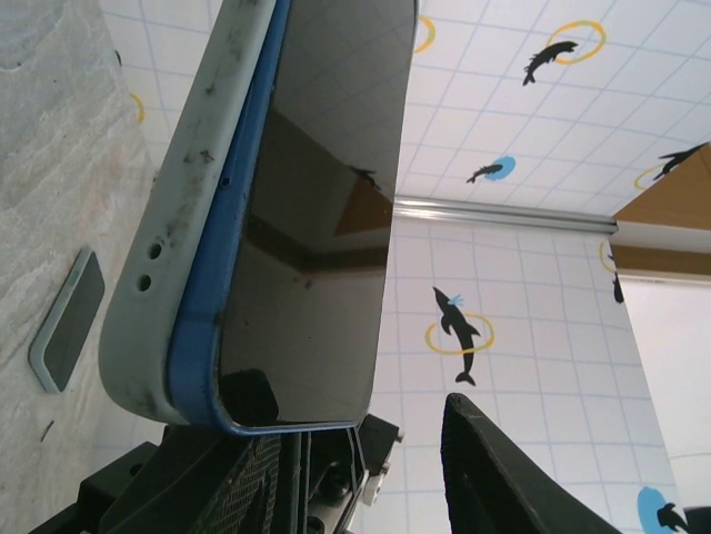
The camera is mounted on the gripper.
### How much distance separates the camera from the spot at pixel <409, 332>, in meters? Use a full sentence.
From the lens, the spot at pixel <409, 332> is about 0.785 meters away.

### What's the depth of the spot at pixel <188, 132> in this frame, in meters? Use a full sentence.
The distance between the lens and the spot at pixel <188, 132> is 0.073 meters.

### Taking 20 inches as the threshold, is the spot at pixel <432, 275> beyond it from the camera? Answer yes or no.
yes

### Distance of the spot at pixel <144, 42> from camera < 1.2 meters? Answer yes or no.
yes

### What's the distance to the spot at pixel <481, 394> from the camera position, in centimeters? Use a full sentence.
The spot at pixel <481, 394> sits 76.3 centimeters from the camera.

